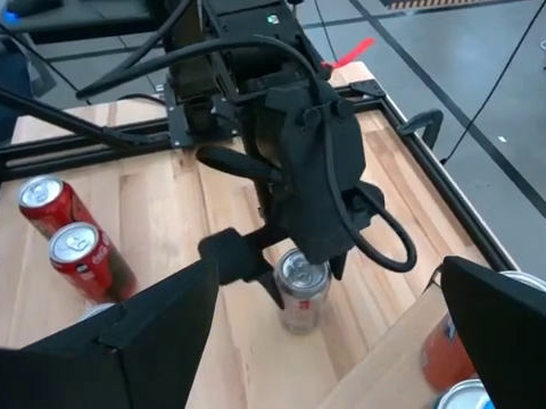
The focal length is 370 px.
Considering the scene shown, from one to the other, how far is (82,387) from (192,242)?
0.536 metres

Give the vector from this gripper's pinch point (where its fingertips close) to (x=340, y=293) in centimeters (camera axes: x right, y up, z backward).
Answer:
(7.8, -10.7, -40.5)

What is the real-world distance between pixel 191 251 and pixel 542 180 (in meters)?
1.926

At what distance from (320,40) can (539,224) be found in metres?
1.923

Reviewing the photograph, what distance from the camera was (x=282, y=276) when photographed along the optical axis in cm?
37.7

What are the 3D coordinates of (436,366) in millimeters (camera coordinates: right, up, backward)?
(128, -127, -277)

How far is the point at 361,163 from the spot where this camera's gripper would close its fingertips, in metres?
0.167

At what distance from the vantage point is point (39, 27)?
93.8 centimetres

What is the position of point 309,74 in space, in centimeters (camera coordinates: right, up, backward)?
(2.5, 8.7, -24.6)

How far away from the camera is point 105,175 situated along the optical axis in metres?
0.675

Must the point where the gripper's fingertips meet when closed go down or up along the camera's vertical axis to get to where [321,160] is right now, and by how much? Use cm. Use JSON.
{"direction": "up", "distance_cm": 4.9}

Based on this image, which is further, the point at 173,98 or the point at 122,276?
the point at 173,98

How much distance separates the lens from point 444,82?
7.665 ft

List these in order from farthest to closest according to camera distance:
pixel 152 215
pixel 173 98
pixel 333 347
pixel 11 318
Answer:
pixel 173 98 > pixel 152 215 > pixel 11 318 > pixel 333 347

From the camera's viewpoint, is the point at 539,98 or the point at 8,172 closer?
the point at 8,172

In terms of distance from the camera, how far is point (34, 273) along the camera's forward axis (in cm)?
55.6

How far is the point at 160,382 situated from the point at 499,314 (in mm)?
73

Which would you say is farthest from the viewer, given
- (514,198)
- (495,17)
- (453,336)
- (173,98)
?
(495,17)

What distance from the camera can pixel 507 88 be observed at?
2.275 metres

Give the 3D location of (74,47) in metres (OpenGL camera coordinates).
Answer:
(-1.301, 1.038, -2.512)

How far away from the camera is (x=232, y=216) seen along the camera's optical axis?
0.607 metres

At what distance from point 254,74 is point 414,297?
384 millimetres

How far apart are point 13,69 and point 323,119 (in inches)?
67.70

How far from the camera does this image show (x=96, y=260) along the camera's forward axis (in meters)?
0.437

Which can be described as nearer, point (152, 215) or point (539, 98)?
point (152, 215)

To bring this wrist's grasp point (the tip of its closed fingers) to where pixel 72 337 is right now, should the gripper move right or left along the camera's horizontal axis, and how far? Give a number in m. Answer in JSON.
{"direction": "left", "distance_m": 0.052}

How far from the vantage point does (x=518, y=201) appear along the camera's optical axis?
169.3cm
